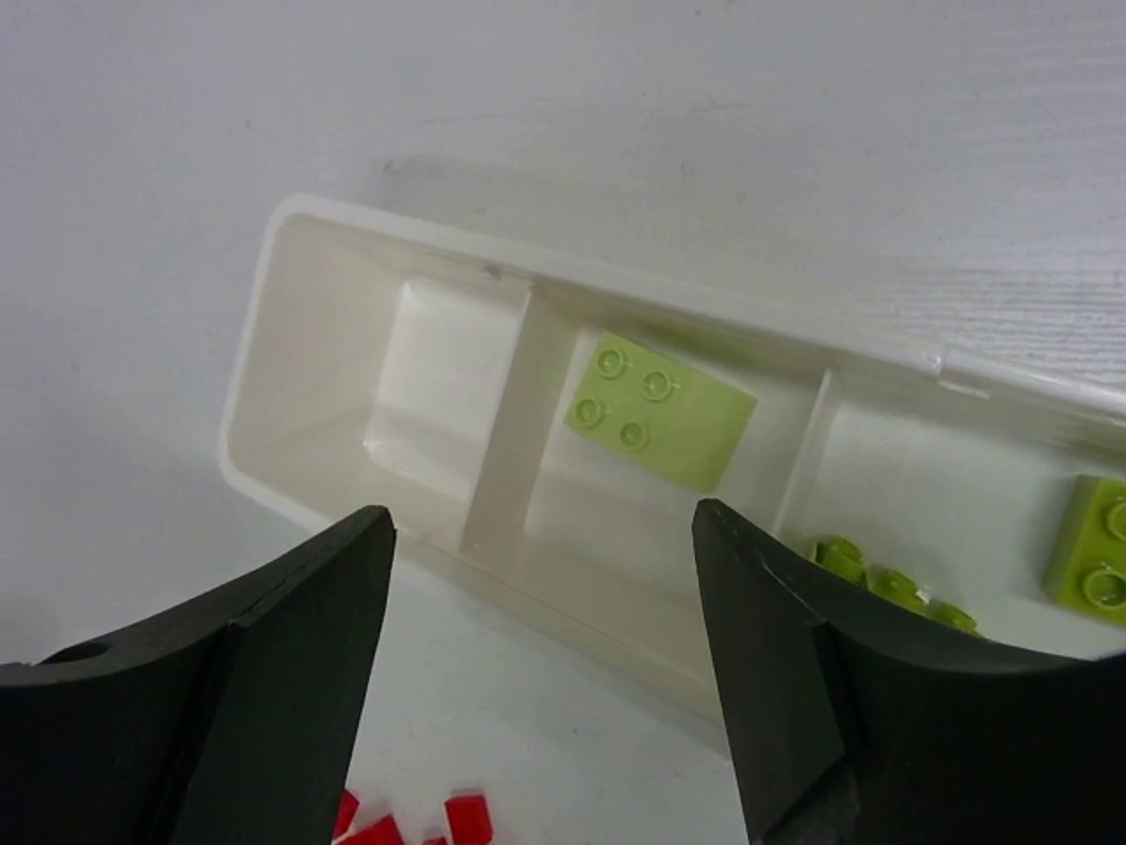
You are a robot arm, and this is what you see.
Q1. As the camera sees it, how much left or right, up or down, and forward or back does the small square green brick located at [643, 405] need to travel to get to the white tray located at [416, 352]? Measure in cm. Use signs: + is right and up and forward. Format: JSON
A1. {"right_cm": -8.0, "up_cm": 2.2, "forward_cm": 6.5}

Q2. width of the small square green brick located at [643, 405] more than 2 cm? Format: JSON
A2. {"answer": true}

